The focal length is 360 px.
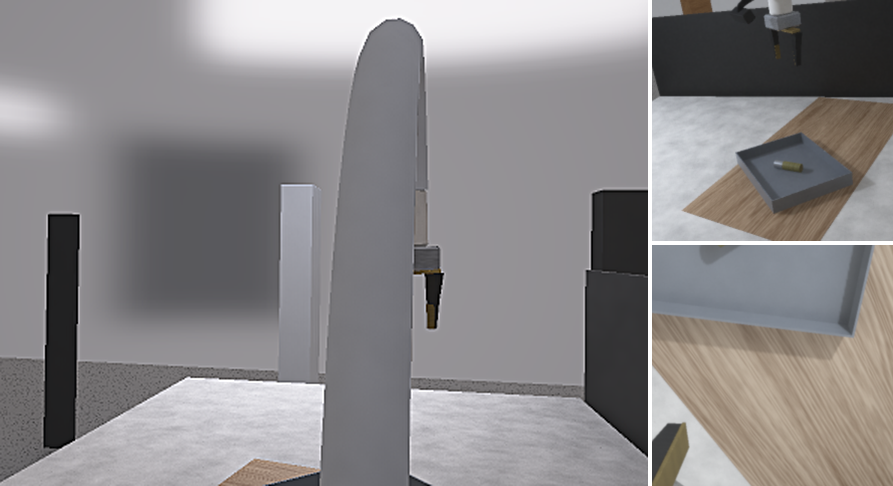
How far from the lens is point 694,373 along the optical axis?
420mm

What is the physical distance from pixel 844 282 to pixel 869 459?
238mm

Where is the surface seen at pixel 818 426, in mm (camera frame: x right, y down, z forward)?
(57, 76, 446)

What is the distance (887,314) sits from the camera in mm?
376

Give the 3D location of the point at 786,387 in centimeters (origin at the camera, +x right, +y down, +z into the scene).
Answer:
(1.7, 2.5, 42.2)

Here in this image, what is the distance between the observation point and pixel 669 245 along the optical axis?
0.35m

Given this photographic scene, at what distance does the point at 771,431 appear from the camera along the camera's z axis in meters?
0.45

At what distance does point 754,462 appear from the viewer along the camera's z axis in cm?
47.7

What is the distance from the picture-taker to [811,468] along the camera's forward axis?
1.571 ft

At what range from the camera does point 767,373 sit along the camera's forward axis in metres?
0.41

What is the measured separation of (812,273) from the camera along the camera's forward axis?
0.36 meters

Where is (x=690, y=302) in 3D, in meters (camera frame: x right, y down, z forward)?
(-0.082, -0.064, 0.378)

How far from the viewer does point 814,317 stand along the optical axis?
379mm
